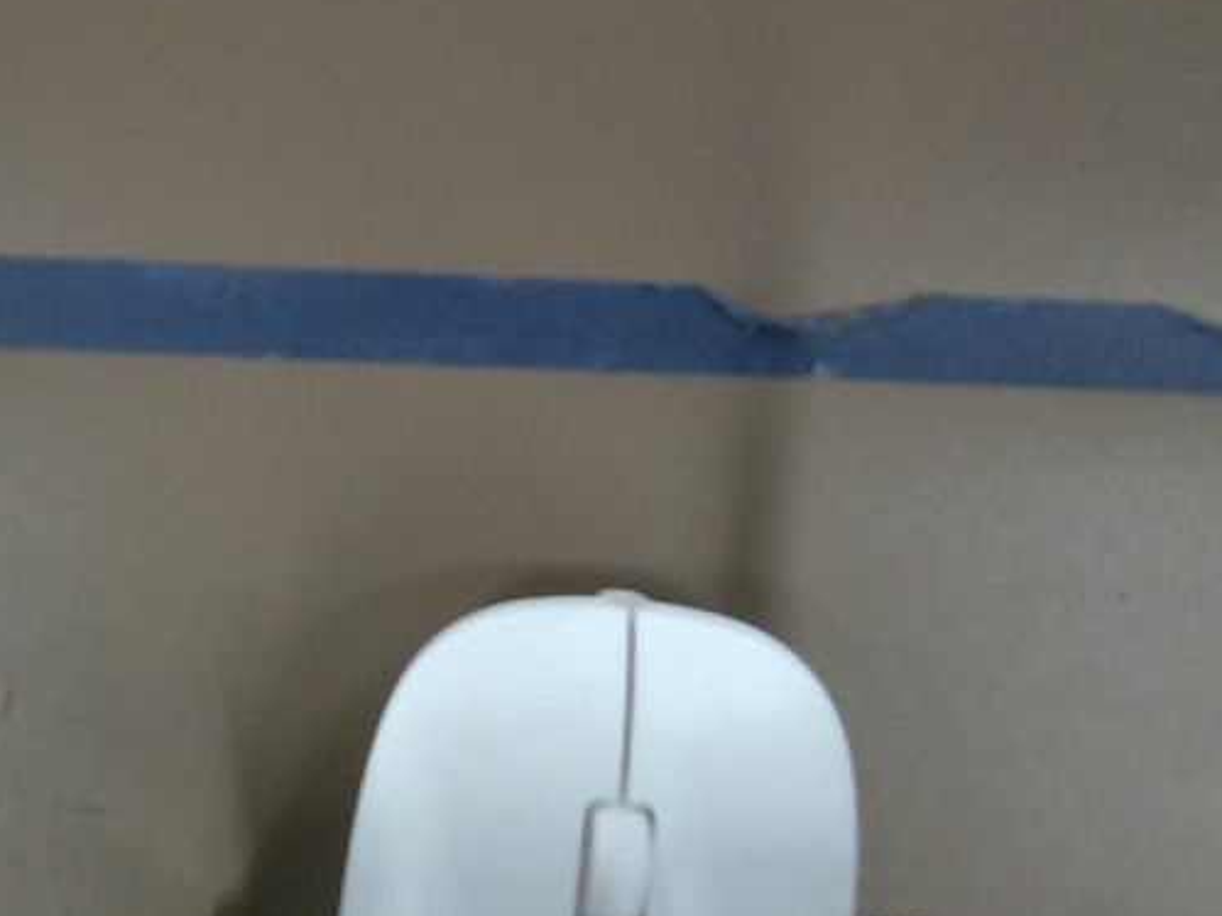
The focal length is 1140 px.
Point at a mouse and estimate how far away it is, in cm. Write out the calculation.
Pixel: (596, 907)
Opposite edges: (346, 865), (855, 865)
Apparent size = 855 − 346 = 509 px
Physical size ≈ 5.6 cm
Distance = focal length × physical size ÷ apparent size = 1140 × 5.6 ÷ 509 = 12.5 cm
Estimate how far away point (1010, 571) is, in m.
0.136
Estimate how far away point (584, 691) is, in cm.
12.3
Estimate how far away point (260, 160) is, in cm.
12.1
